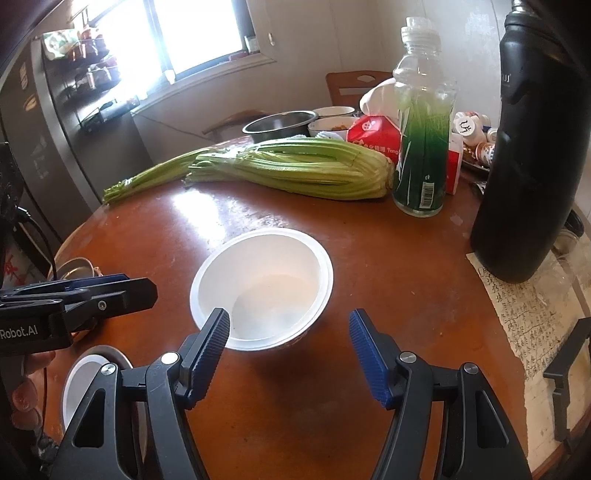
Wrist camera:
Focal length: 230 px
Please estimate how far the spot at 383,163 lies from the spot at 236,153. Report lengths in inches. Return JSON.
=> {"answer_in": 9.6}
whether the spot at 155,159 is farther from the viewer than the spot at 236,153
Return JSON.
=> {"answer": true}
Given the spot at 476,166 and the spot at 145,106, return the one closer to the camera. Return JSON.
=> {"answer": "spot at 476,166"}
How far does the spot at 260,307 lie from the point of view of this shot? Report lengths in inches. Return JSON.
=> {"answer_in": 7.8}
Report the depth value at the spot at 400,222. Report lengths in inches. Return JSON.
=> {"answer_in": 9.8}
